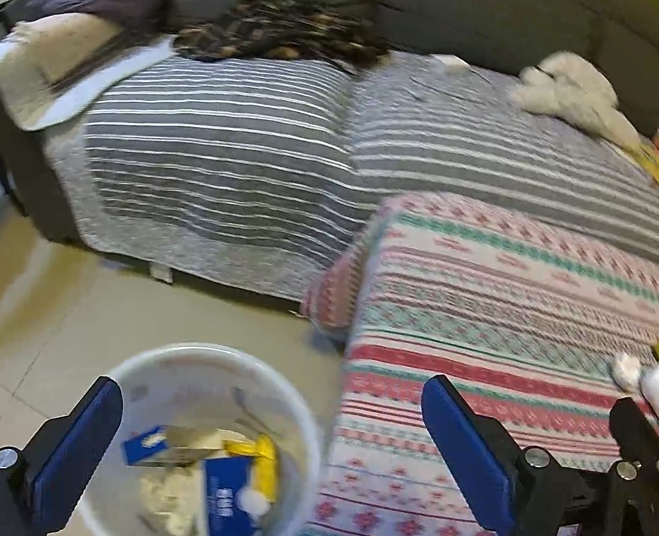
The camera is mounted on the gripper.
Comparing point x=83, y=454 with point x=538, y=180, the nearer to the camera is point x=83, y=454.
Measured from the camera, the farther of point x=169, y=385 and point x=484, y=119 is point x=484, y=119.
Of point x=247, y=481 and point x=406, y=117, the more remote from the camera is point x=406, y=117.
Point x=511, y=234 has a depth from the camera of 37.9 cm.
